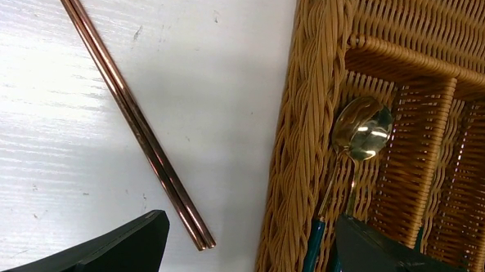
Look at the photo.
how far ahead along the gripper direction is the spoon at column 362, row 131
About 3.6 inches
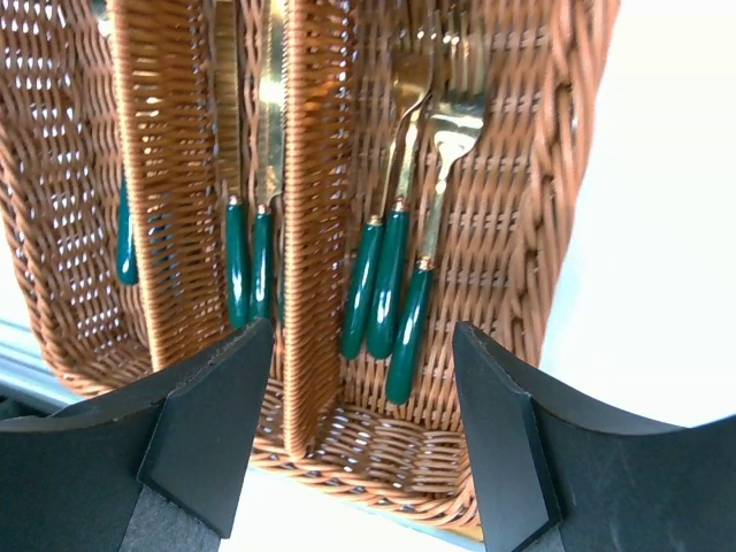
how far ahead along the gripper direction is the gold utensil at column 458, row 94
About 4.0 inches
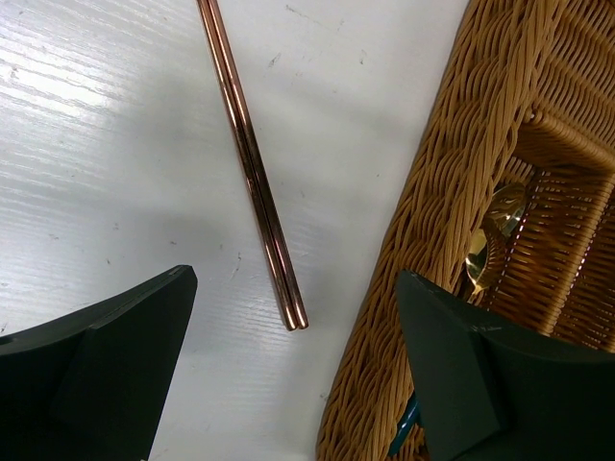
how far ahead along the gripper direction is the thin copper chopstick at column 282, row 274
About 1.5 inches
